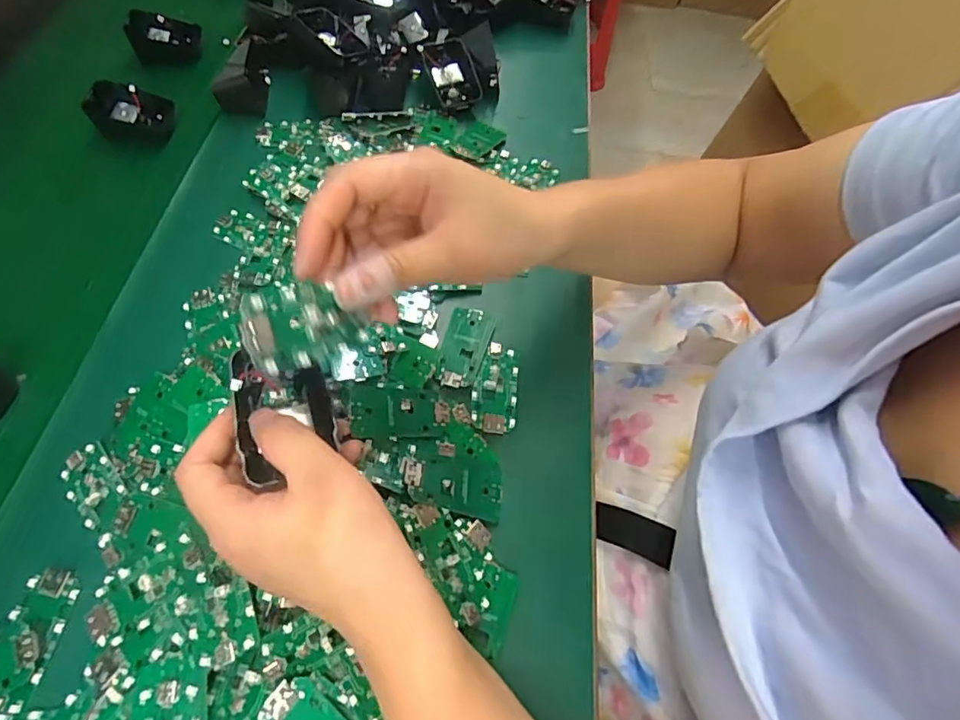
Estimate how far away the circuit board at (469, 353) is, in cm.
37.3
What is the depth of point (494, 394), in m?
0.358
